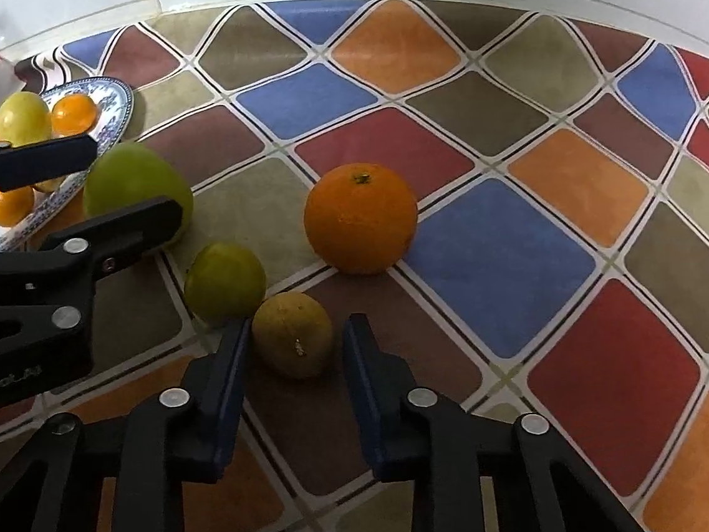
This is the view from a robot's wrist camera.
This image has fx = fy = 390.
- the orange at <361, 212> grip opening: 4.1 cm
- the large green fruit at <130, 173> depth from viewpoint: 14.0 cm
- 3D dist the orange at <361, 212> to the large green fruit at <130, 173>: 9.0 cm
